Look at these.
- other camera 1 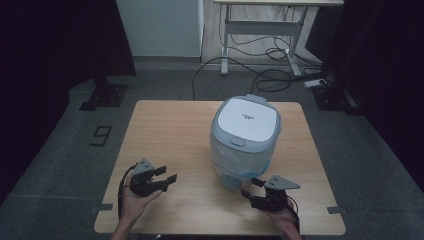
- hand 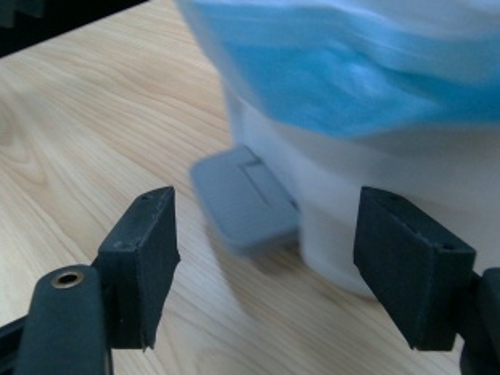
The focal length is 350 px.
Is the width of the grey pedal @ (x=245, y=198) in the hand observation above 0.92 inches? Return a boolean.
true
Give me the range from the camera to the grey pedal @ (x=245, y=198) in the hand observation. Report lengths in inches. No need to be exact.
7
